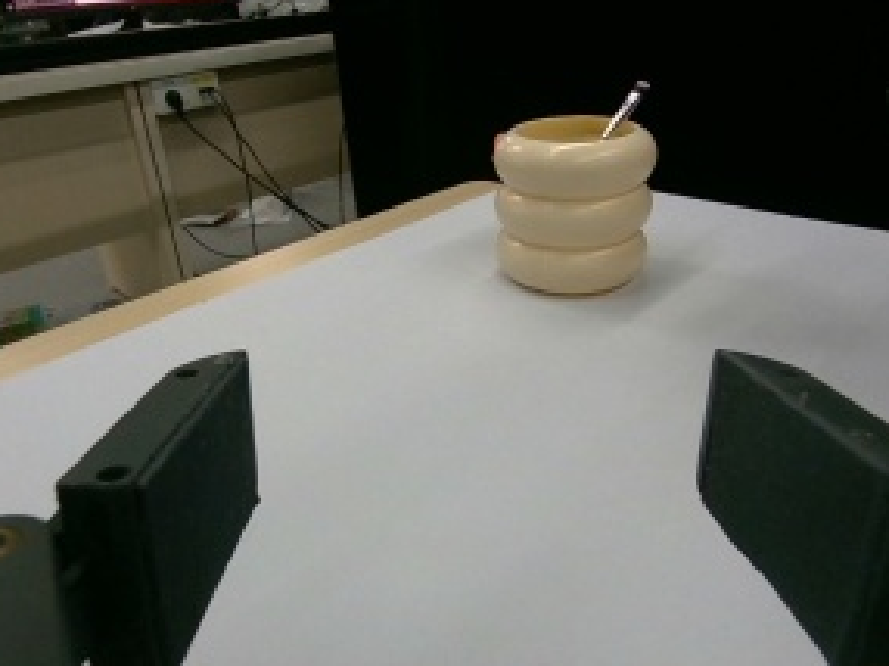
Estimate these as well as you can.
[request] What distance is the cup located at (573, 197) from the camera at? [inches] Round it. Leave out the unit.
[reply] 16
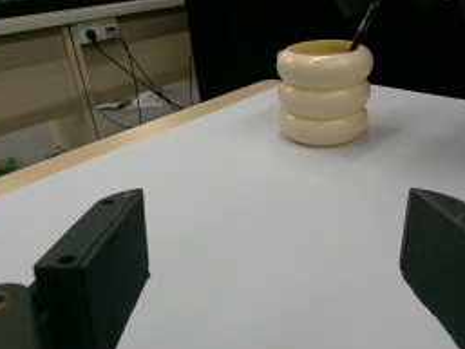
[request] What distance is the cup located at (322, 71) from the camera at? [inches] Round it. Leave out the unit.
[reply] 15
